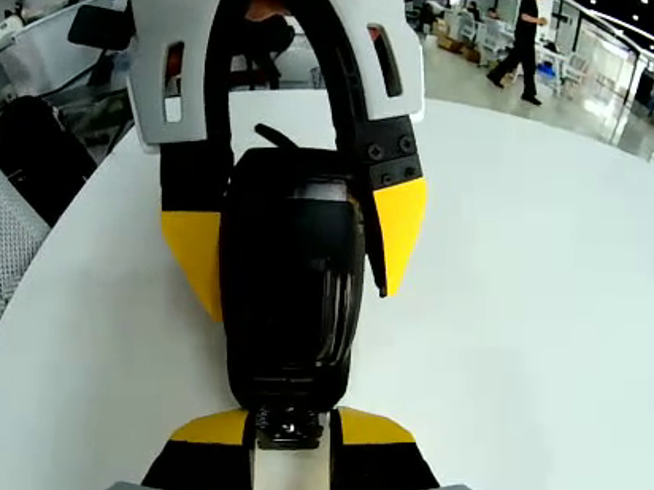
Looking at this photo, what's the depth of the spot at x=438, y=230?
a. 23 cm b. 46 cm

a

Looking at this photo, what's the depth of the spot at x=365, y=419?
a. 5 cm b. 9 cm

b

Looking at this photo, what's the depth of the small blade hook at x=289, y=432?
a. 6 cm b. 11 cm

b

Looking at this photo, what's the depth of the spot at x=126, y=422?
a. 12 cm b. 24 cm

a

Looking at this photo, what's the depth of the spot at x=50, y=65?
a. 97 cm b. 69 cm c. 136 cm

b

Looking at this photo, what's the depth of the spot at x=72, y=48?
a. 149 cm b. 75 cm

b

